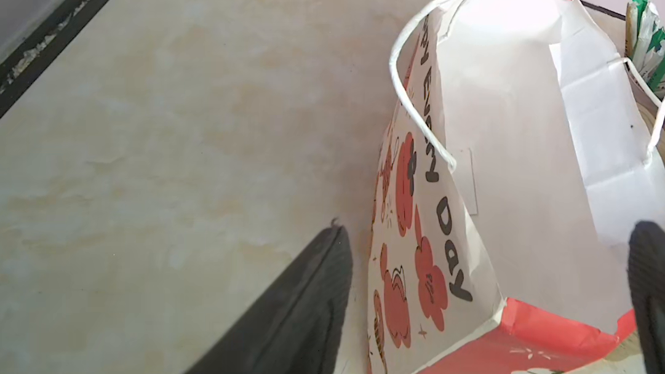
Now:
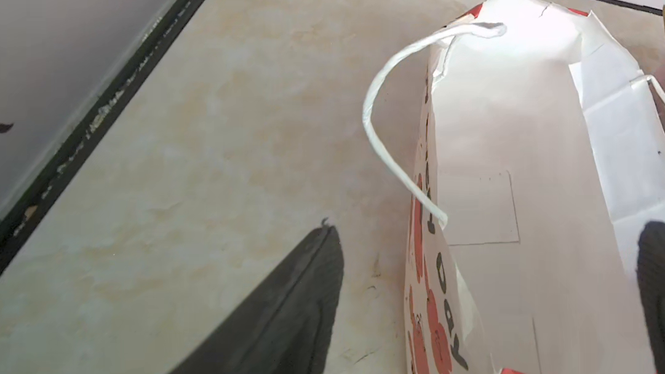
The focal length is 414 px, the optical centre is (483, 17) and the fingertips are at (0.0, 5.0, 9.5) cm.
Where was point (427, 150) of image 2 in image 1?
[427, 106]
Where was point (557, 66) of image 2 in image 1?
[535, 46]
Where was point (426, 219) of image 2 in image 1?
[423, 170]
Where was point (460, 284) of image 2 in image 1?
[468, 224]
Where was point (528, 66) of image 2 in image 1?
[507, 45]
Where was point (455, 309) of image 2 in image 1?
[461, 248]
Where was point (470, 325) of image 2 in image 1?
[477, 260]
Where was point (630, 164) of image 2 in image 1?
[604, 136]
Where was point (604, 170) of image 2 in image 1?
[579, 140]
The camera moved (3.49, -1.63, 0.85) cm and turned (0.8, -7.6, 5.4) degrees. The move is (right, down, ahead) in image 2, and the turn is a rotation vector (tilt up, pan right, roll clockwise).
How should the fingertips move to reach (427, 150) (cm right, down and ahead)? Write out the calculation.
Same point in image 1: (427, 106)
Lens distortion: small
With the camera's turn undone = (427, 106) rotated by (-0.8, 7.6, -5.4) degrees = (491, 114)
Disparity in x = 491 − 427 = 64 px
Pixels from centre = 491 − 483 = 8 px
Depth = (focal length × move right − pixels from centre × move ahead) / disparity = (414 × 3.49 − 8 × 0.85) / 64 = (1444.86 − 6.8) / 64 = 1438.06 / 64 = 22.5 cm
Right of the camera ≈ -3.0 cm
Down from the camera ≈ 6.8 cm
Offset = (right, down, depth) − fingertips = (-3.0, 6.8, 22.5) − (0.0, 5.0, 9.5) = (-3.0, 1.8, 13.0) cm
Between the fingers? no
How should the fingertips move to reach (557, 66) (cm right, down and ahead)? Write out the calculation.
Same point in image 1: (535, 46)
Lens distortion: small
With the camera's turn undone = (535, 46) rotated by (-0.8, 7.6, -5.4) degrees = (595, 45)
Disparity in x = 595 − 557 = 38 px
Pixels from centre = 595 − 483 = 112 px
Depth = (focal length × move right − pixels from centre × move ahead) / disparity = (414 × 3.49 − 112 × 0.85) / 38 = (1444.86 − 95.2) / 38 = 1349.66 / 38 = 35.5 cm
Right of the camera ≈ 6.3 cm
Down from the camera ≈ 3.9 cm
Offset = (right, down, depth) − fingertips = (6.3, 3.9, 35.5) − (0.0, 5.0, 9.5) = (6.3, -1.1, 26.0) cm
Between the fingers? no
